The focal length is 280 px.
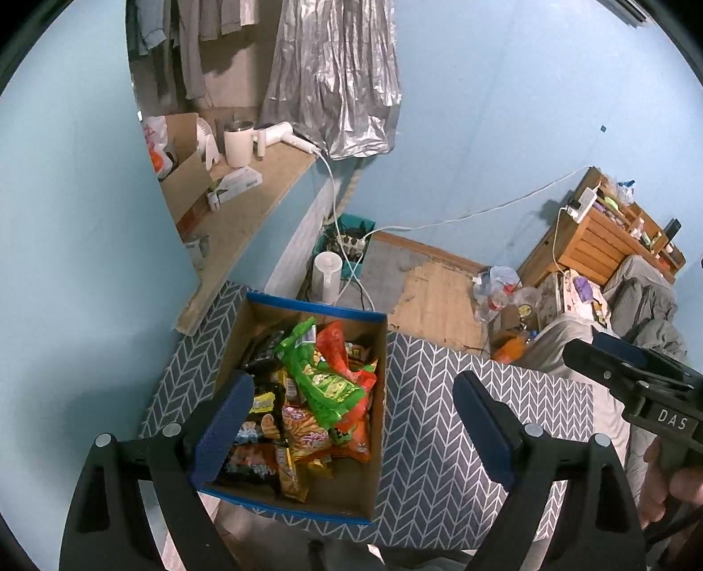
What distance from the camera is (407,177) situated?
127.5cm

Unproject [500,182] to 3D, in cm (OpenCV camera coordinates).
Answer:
(72.5, -51.0, 112.9)

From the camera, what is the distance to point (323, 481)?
338mm

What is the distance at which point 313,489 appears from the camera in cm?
32.8

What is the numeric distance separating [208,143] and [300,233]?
1.754ft

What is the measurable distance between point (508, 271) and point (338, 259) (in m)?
1.004

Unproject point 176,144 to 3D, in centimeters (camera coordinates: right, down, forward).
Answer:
(-40.9, -33.5, 48.4)

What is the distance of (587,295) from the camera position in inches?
37.55

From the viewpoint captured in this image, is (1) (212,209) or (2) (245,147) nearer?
(1) (212,209)

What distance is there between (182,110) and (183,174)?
1143 mm

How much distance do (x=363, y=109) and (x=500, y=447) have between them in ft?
3.303

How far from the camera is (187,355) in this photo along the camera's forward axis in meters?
0.430

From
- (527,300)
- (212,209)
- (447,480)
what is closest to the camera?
(447,480)

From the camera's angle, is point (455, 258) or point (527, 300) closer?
point (527, 300)

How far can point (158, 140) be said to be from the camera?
441mm

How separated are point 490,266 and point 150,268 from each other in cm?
167.8

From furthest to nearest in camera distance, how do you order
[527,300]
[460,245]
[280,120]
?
[460,245]
[527,300]
[280,120]

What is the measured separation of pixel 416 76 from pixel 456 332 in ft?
4.065

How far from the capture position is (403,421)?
41.7 cm

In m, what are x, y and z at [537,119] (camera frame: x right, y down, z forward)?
(0.795, -0.728, 0.812)

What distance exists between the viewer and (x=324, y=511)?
265 mm

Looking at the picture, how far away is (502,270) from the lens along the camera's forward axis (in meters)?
1.436

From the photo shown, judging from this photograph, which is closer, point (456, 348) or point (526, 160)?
point (526, 160)
